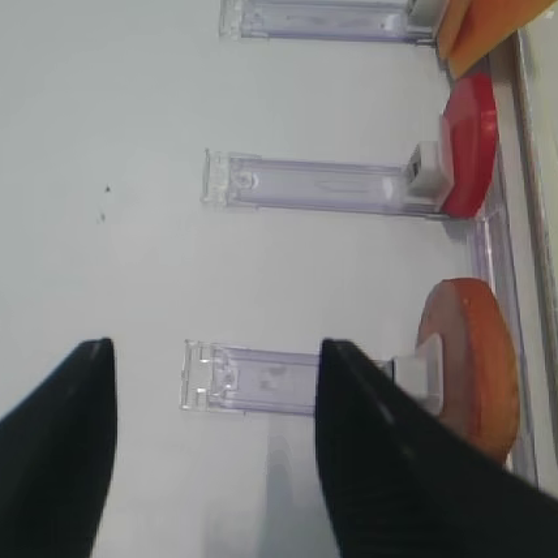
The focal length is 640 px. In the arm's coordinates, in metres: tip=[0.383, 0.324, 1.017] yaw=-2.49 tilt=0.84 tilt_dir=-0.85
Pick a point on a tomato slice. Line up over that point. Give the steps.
Tomato slice: pixel (471, 147)
Going straight down, the gripper lands at: (243, 476)
Offset right in the picture ≈ 0.128 m
Offset up in the picture ≈ 0.156 m
Picture right, in the arm's axes = (cos(yaw), sin(yaw)) = (cos(-2.49), sin(-2.49)) = (-0.795, -0.606)
Picture up, in the arm's axes = (-sin(yaw), cos(yaw)) = (0.606, -0.795)
Move = offset right × picture right + offset up × picture up = 0.128 × (-0.795, -0.606) + 0.156 × (0.606, -0.795) = (-0.007, -0.202) m
Goal = tip + move = (0.383, 0.324) + (-0.007, -0.202) = (0.376, 0.122) m
Length of the move = √((-0.007)² + (-0.202)²) = 0.202 m
Lined up to begin with (within 0.02 m)? 0.202 ≥ 0.02, so no
